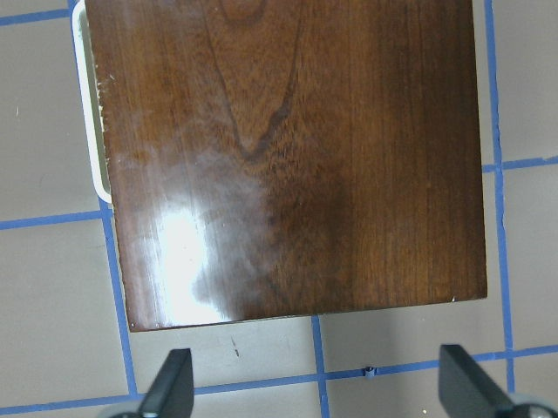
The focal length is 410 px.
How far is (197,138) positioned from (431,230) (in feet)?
0.47

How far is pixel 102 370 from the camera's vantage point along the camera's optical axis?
20.89 inches

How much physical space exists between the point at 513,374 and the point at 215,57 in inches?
21.90

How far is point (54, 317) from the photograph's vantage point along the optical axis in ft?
1.71

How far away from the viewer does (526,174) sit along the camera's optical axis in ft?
1.64

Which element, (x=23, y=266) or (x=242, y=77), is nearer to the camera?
(x=242, y=77)

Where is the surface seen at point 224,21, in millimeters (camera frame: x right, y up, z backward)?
(-34, 102, -220)

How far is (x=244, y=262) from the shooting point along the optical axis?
0.24m

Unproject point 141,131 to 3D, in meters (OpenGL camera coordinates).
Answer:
(-0.081, 0.043, -0.229)

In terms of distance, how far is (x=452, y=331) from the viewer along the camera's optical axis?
528 mm

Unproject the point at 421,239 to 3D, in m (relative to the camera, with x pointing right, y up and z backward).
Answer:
(0.078, -0.017, -0.236)

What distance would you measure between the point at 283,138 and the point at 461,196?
107 mm

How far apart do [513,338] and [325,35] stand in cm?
49.8

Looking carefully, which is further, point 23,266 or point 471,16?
point 23,266

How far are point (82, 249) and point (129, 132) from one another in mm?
337

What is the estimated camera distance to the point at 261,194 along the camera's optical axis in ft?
0.77

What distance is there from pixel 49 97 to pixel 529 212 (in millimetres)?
601

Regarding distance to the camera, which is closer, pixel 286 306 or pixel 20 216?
pixel 286 306

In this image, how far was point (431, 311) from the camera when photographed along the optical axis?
523mm

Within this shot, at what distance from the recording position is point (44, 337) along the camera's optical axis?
1.721 feet

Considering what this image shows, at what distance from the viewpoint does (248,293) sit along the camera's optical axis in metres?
0.24
